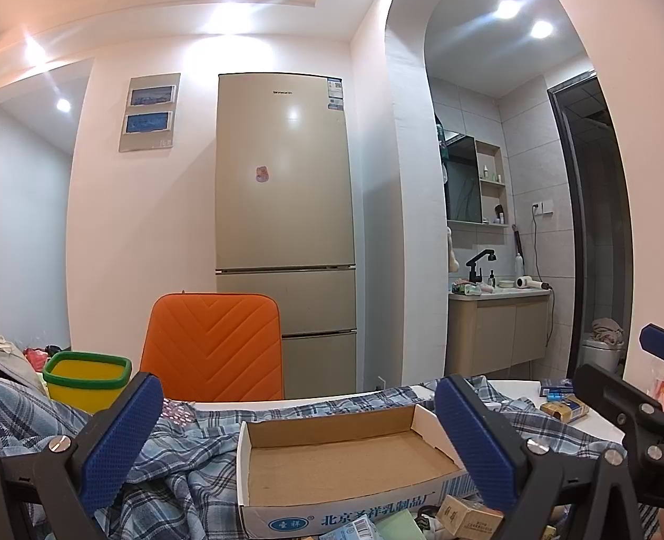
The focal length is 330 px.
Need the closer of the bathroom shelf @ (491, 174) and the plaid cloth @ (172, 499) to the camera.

plaid cloth

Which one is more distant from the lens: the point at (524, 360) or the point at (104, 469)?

point at (524, 360)

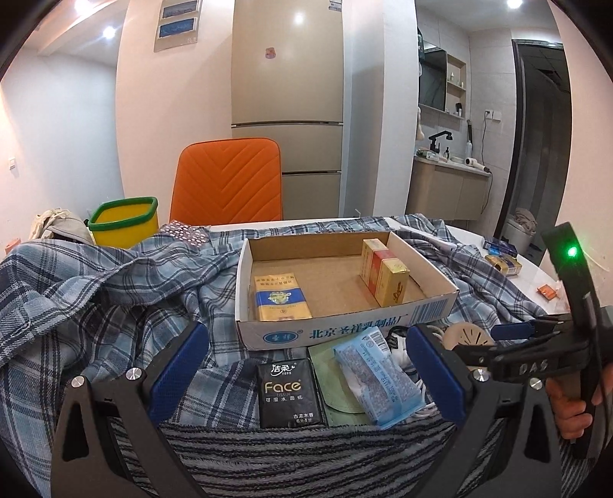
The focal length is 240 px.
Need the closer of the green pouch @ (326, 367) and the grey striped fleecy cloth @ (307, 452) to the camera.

grey striped fleecy cloth

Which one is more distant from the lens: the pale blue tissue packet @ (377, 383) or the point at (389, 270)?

point at (389, 270)

